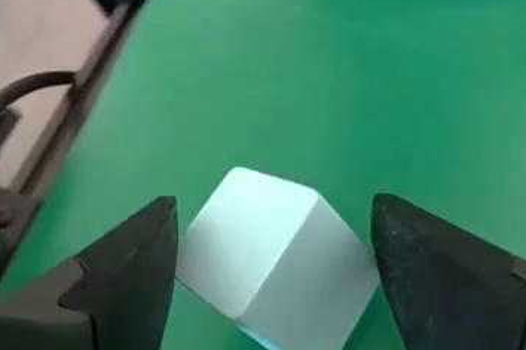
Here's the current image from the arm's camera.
Can you tell how far the light teal block is from the camera in inches? Answer in JSON.
Answer:
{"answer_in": 3.5}
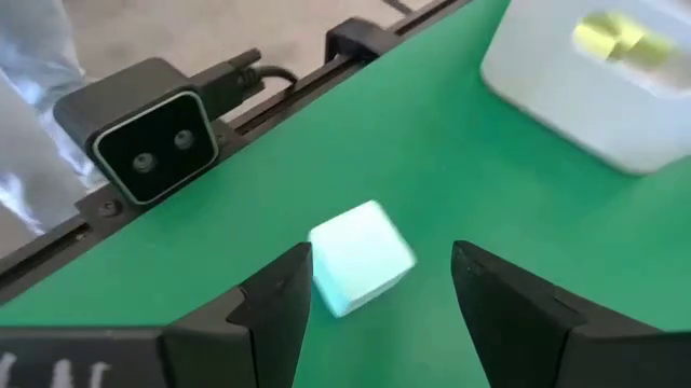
Can you tell how far the block at [362, 257] is from the camera in inches? Answer in JSON.
Answer:
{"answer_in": 5.0}
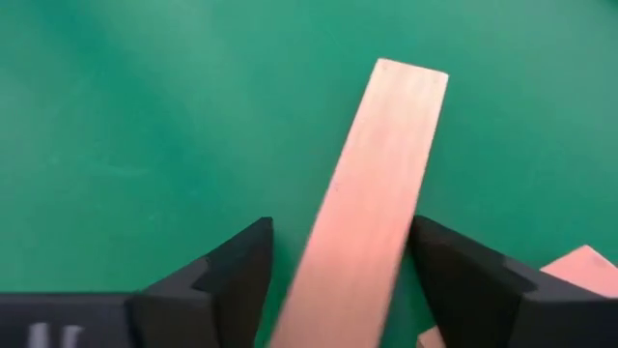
Can you tell how far the block at [372, 204] is from the camera in inches? Answer in JSON.
Answer:
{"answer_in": 3.4}
